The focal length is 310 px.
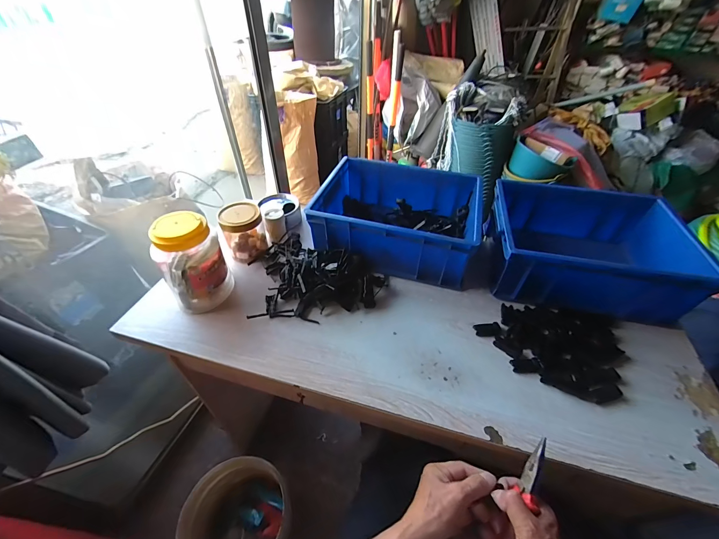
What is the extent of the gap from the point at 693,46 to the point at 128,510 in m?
2.98

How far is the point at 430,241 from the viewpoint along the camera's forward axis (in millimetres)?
563

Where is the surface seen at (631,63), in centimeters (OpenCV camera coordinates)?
(145.7, -110.6, 164.7)

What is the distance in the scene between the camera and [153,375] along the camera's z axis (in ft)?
3.82

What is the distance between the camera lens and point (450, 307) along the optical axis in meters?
0.60

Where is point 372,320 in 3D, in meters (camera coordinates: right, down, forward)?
(0.025, 0.095, 0.570)

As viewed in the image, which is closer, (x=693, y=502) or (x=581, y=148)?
(x=693, y=502)

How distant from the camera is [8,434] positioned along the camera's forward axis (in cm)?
44.1

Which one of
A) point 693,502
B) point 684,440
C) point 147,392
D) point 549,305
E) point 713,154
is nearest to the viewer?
point 693,502

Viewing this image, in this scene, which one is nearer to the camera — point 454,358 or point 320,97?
point 454,358

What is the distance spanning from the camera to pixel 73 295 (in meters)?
0.96

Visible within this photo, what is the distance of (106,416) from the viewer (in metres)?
1.04

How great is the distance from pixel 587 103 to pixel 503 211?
69.99 inches

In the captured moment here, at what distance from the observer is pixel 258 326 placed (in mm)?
555

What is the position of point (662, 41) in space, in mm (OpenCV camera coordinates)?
(1515, -1142, 1537)

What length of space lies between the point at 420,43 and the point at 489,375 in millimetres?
2114

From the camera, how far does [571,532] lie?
2.787 feet

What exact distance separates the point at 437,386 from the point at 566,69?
7.449 ft

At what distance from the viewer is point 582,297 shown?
596 millimetres

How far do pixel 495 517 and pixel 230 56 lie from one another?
275.8 cm

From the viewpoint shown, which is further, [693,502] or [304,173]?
[304,173]

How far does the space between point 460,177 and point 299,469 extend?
1077 mm

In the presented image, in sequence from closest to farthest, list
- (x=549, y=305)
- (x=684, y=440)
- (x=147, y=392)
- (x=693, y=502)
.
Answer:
(x=693, y=502) < (x=684, y=440) < (x=549, y=305) < (x=147, y=392)
